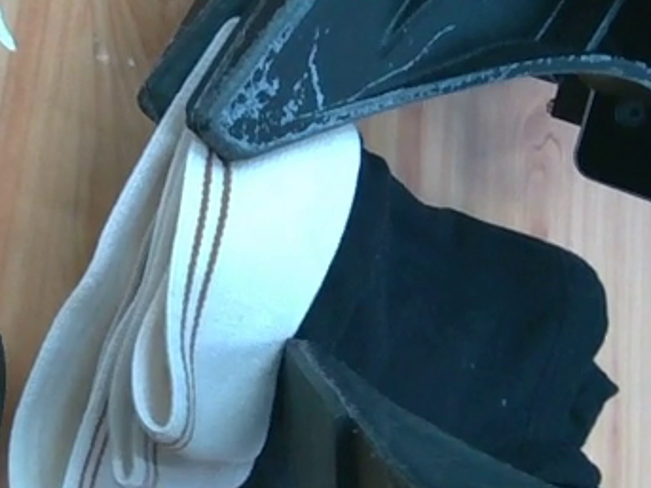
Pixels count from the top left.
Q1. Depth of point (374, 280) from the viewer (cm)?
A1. 24.1 cm

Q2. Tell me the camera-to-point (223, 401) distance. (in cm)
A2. 13.0 cm

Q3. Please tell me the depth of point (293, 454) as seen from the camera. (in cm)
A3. 13.6 cm

